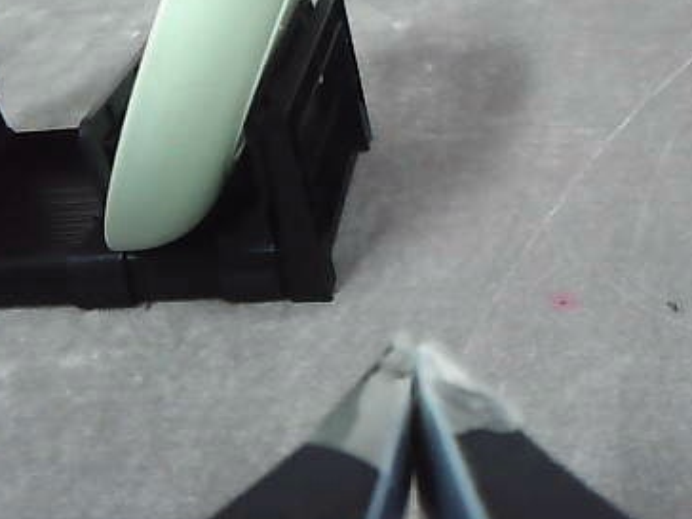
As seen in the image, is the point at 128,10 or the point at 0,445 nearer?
the point at 0,445

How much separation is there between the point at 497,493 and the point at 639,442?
0.178 meters

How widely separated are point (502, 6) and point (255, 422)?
1.044 feet

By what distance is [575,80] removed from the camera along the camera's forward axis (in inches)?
16.30

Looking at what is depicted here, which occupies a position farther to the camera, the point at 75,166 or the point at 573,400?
the point at 75,166

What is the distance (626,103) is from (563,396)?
7.12 inches

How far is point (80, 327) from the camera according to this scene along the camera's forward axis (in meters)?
0.337

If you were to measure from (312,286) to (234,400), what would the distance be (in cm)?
5.1

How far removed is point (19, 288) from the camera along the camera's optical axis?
1.141ft

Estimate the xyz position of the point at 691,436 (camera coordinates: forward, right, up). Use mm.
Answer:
(245, 99, -51)

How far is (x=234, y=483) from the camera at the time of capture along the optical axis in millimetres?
266

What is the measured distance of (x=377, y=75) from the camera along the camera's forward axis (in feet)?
1.503

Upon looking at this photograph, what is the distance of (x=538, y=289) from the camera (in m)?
0.304

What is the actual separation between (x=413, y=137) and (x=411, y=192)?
0.045 m

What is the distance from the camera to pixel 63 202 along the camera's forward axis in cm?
40.5

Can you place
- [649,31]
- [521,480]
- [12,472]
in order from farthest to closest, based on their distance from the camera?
[649,31] > [12,472] > [521,480]

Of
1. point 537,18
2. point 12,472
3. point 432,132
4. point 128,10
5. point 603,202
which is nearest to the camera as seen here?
point 12,472

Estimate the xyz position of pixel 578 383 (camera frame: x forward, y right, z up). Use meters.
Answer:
(0.268, 0.073, -0.039)

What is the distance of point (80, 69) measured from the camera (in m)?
0.533

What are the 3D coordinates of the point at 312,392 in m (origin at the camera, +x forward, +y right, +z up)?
(0.288, -0.011, -0.044)

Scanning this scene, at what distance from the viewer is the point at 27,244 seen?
0.382m

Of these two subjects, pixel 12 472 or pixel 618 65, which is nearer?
pixel 12 472

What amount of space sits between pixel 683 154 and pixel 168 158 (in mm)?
217
